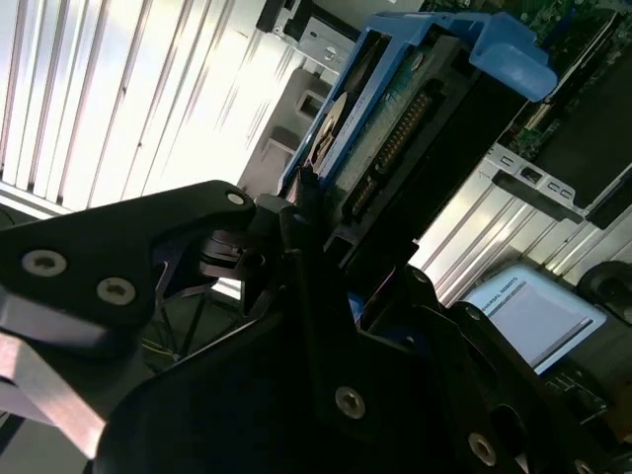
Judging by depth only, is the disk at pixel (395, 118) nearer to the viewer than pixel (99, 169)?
Yes
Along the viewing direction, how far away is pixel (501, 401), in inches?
3.8 inches
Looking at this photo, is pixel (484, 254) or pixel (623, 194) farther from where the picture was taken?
Pixel (484, 254)
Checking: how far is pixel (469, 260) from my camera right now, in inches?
23.5 inches
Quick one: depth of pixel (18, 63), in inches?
18.0 inches
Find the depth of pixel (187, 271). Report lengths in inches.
4.1 inches
